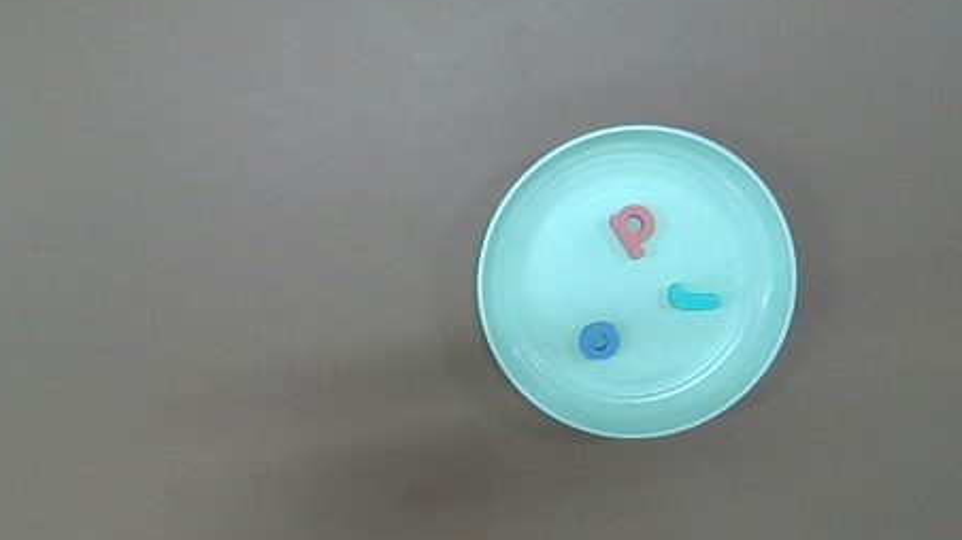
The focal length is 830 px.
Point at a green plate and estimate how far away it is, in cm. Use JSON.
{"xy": [639, 264], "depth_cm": 53.2}
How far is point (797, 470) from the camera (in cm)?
54.9
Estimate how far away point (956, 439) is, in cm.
54.1
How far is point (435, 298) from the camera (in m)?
0.55
